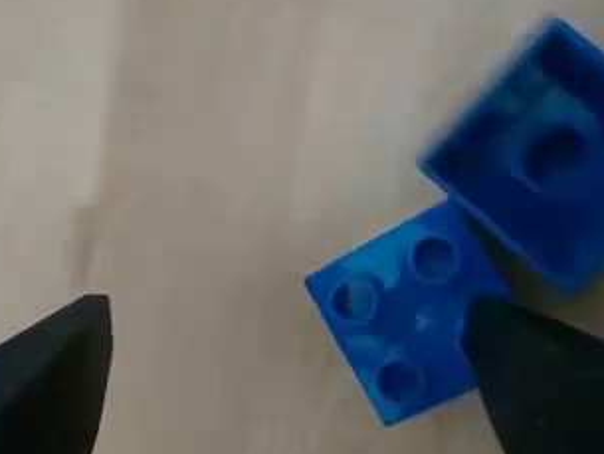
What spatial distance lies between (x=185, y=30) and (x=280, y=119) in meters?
0.029

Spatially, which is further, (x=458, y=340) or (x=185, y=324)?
(x=185, y=324)

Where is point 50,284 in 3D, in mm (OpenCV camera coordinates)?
(-62, 14, 152)

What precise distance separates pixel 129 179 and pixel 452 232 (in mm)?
73

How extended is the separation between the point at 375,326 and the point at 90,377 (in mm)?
50

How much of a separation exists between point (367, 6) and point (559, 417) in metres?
0.081

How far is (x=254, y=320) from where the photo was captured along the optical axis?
0.140 m

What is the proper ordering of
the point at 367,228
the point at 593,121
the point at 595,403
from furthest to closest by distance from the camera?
the point at 367,228 → the point at 593,121 → the point at 595,403

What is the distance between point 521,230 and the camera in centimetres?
10.6

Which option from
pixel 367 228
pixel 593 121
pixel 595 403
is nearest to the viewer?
pixel 595 403

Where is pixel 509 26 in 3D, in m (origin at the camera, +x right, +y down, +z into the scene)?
(0.038, -0.037, 0.122)

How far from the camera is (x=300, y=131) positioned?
133mm

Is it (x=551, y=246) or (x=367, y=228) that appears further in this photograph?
(x=367, y=228)

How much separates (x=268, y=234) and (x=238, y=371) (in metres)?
0.032

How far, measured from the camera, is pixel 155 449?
0.491 ft

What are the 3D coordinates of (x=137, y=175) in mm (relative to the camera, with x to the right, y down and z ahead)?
(-38, -12, 143)

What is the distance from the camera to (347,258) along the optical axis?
0.114m

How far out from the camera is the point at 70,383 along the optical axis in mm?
85

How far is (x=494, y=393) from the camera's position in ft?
0.335

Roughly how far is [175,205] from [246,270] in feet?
0.071

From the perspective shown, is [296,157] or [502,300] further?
[296,157]

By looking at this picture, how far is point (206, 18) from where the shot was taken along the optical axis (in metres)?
0.135

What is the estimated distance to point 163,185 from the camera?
142mm
